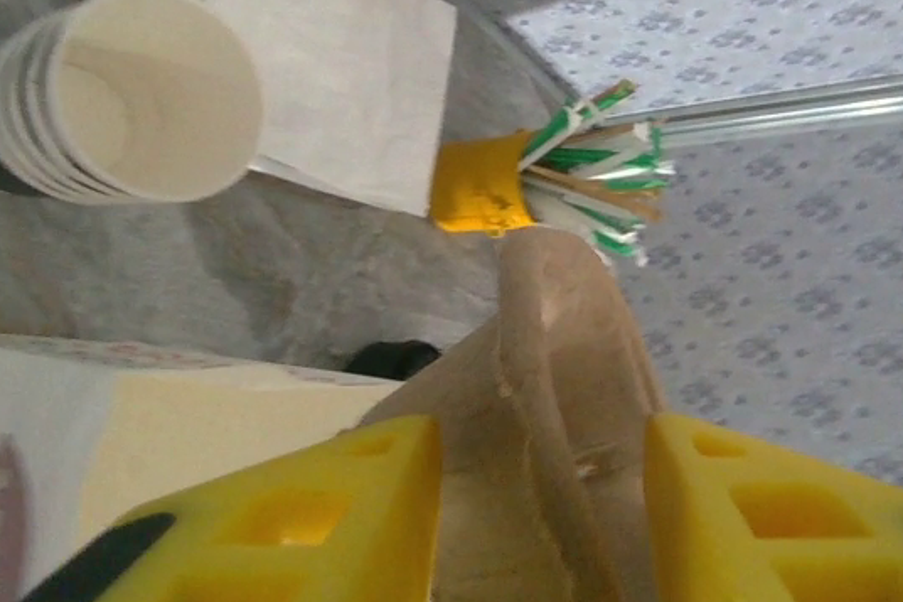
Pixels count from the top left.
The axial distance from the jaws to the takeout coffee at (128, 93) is 26.6 cm.
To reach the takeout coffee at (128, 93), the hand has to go left.
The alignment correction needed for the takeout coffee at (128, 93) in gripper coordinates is 21.7 cm to the left and 2.5 cm down.
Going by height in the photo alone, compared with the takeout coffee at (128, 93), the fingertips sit lower.
